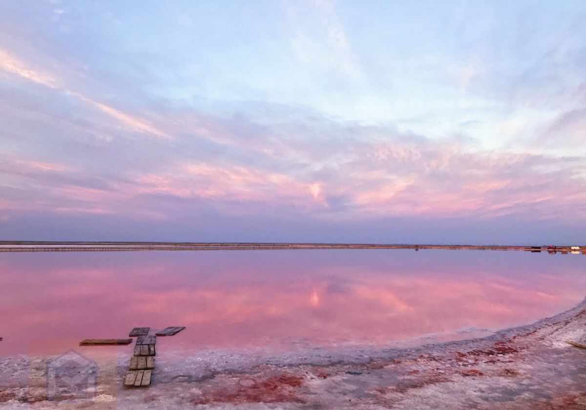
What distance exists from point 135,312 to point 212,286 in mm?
7745

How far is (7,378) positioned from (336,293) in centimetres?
1681

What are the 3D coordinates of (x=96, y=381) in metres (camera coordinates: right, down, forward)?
(-4.55, 4.11, 8.36)

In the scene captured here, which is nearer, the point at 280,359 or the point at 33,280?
the point at 280,359

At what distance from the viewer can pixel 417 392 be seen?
7.99 metres

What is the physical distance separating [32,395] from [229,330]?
670 centimetres

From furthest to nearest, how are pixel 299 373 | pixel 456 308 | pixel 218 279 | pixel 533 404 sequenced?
pixel 218 279 > pixel 456 308 > pixel 299 373 > pixel 533 404

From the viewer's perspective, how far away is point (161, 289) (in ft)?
75.8

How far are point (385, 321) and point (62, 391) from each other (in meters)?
11.6

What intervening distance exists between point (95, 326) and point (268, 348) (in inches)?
290

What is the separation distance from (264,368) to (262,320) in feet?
18.2

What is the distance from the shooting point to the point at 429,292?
23.6m

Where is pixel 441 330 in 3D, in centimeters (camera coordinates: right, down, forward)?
(576, 489, 1401)

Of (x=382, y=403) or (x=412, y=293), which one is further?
(x=412, y=293)

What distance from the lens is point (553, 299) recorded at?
2183cm

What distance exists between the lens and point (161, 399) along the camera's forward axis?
294 inches

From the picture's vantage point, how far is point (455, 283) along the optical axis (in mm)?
28438

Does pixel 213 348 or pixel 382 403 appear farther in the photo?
pixel 213 348

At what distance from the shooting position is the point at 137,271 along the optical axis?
3312 centimetres

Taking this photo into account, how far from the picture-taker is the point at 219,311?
16.5 meters

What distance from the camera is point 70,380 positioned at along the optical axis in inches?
332

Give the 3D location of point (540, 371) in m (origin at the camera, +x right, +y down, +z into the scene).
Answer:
(6.47, 4.35, 9.43)

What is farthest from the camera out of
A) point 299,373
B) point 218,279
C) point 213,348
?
point 218,279
